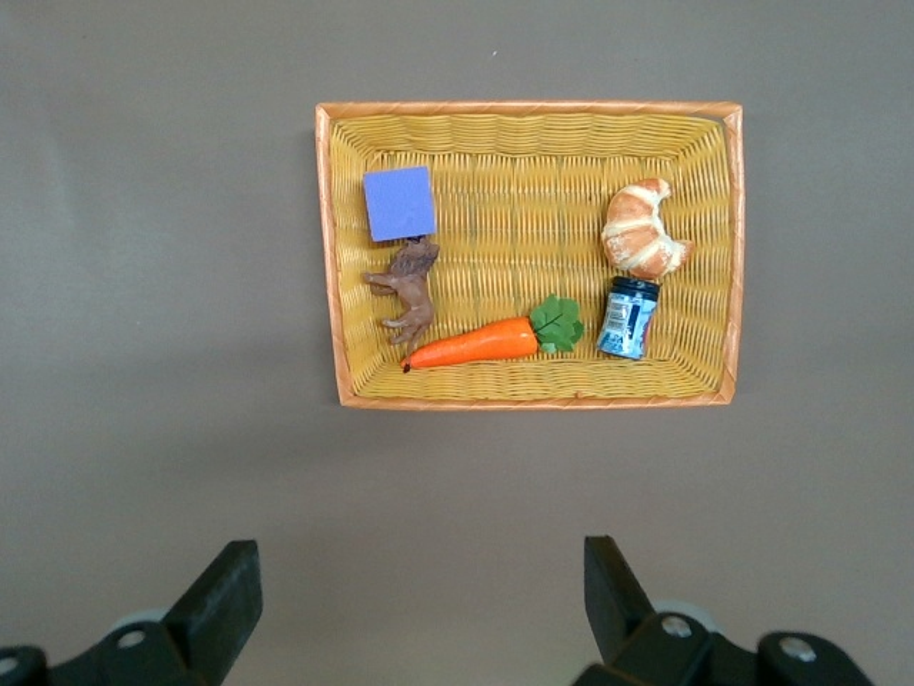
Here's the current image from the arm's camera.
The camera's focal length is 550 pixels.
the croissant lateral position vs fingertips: Right: 7 inches.
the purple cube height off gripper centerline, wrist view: Up: 6 inches.
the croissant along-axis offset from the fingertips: 15 inches.
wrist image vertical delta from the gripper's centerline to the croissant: Up: 4 inches.
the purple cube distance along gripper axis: 14 inches.
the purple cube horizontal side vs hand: Left.
